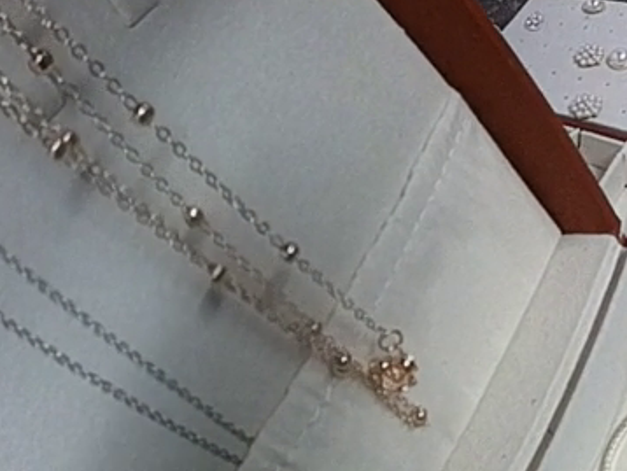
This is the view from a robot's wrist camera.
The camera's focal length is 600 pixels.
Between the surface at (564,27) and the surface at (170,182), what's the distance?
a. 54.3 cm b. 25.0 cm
b. 25.0 cm
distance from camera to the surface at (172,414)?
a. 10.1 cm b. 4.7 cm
a. 10.1 cm
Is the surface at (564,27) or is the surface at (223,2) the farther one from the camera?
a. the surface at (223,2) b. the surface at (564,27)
b. the surface at (564,27)
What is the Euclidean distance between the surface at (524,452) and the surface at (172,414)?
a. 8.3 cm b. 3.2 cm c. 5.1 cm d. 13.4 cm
a. 8.3 cm
